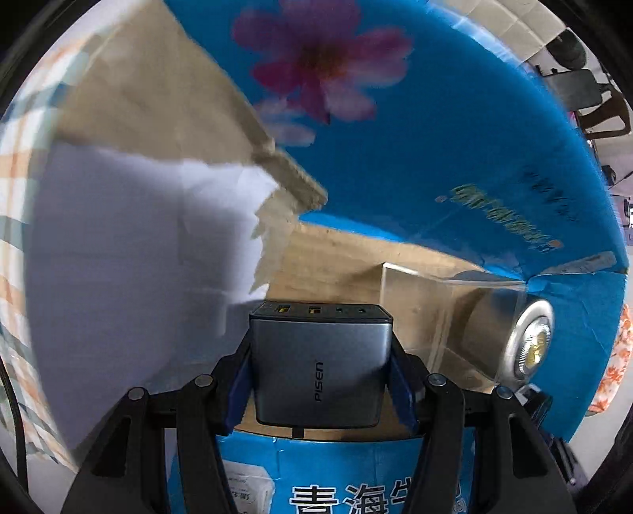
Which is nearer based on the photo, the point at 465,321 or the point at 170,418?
the point at 170,418

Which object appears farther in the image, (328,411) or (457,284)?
(457,284)

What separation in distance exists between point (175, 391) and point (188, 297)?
39 millimetres

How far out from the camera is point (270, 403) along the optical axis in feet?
0.314

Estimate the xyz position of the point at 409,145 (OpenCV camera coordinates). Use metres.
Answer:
(0.031, -0.042, 0.071)

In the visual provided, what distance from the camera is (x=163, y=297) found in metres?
0.077

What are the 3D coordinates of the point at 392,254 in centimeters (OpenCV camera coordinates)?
(4.4, -1.0, 14.0)

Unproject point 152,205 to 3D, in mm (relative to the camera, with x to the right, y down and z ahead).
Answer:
(-49, -19, 58)

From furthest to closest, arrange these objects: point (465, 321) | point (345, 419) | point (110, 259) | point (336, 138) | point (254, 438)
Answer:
point (465, 321)
point (254, 438)
point (345, 419)
point (336, 138)
point (110, 259)

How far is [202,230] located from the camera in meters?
0.084

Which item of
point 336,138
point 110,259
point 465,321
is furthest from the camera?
point 465,321

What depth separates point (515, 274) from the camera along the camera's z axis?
6.03 inches

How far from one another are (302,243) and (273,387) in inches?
2.92

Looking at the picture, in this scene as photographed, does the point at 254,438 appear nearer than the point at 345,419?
No

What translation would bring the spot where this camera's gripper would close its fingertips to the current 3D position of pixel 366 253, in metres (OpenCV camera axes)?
(0.027, -0.044, 0.007)

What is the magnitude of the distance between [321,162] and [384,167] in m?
0.025

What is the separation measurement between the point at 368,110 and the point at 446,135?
2.6cm

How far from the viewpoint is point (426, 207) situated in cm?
10.6

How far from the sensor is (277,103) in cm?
6.2

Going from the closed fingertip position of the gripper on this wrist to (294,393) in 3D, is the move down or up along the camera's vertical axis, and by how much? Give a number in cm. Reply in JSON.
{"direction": "down", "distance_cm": 1.8}

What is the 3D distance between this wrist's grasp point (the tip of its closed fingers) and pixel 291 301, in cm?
2.3

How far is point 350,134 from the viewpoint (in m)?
0.072

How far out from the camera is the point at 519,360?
0.104 metres

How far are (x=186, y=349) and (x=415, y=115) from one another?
13.0 cm

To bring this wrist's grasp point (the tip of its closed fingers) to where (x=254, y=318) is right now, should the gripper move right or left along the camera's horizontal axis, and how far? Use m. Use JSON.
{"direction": "left", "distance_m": 0.026}

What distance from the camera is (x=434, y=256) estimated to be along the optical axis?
145 mm

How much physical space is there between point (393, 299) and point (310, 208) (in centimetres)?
7.4
